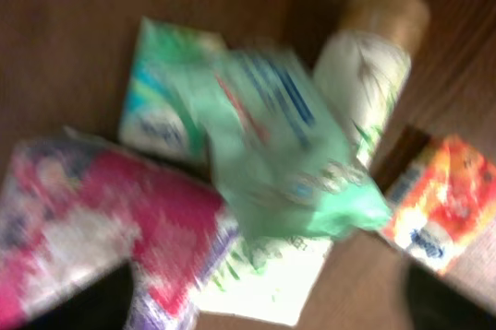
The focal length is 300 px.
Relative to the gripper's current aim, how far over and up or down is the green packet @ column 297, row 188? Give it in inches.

right 0.6, up 0.3

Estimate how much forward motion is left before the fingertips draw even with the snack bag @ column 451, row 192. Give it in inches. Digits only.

3.3

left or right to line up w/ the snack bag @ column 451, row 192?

right

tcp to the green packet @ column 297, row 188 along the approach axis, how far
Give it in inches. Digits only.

1.7

